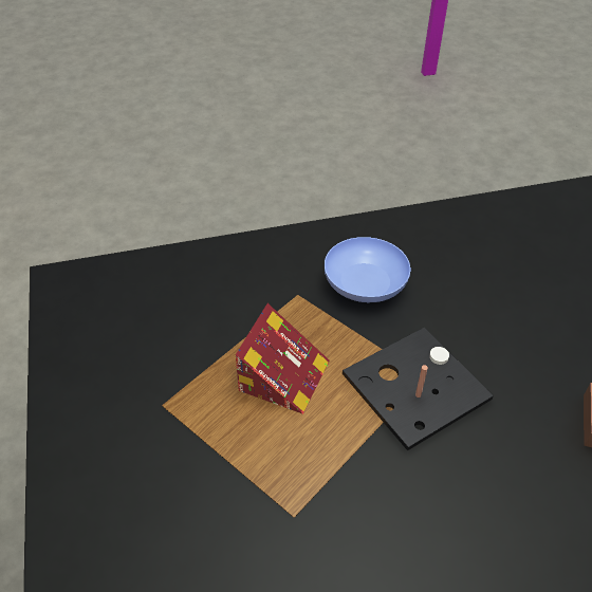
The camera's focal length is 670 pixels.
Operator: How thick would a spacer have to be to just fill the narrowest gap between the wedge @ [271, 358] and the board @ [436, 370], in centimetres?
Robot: 3
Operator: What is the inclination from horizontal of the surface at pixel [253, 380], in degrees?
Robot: 90
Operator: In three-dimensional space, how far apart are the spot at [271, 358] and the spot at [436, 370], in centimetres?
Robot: 26
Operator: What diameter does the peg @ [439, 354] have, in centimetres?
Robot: 3
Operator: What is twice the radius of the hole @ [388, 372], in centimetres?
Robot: 3
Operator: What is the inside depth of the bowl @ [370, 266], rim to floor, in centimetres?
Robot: 4
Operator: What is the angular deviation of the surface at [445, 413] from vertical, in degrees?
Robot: 90
